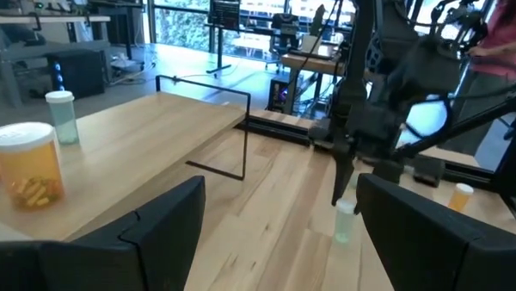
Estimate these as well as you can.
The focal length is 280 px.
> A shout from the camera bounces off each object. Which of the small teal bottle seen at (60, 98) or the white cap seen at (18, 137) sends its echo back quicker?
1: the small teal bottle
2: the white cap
2
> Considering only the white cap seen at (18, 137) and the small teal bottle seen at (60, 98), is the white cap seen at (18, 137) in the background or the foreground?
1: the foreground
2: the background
1
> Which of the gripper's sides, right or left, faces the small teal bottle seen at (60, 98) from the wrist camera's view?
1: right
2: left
2
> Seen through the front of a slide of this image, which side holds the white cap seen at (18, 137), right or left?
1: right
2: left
2
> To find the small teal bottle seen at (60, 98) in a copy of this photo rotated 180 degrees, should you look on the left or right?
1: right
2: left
1
